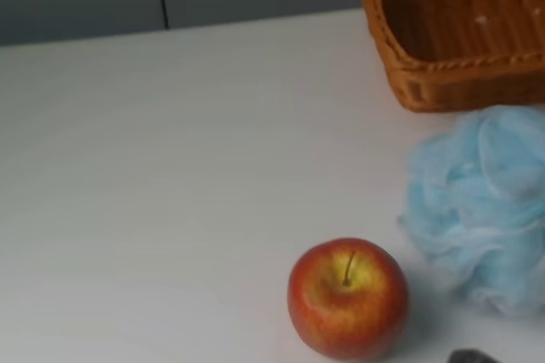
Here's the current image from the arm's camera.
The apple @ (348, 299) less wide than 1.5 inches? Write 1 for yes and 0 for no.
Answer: 0
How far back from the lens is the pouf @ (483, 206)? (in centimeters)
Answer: Approximately 42.7 centimeters.
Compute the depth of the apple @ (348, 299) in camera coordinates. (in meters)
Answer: 0.426 meters, roughly.
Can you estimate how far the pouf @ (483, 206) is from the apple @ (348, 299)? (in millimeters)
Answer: Approximately 102 millimeters.
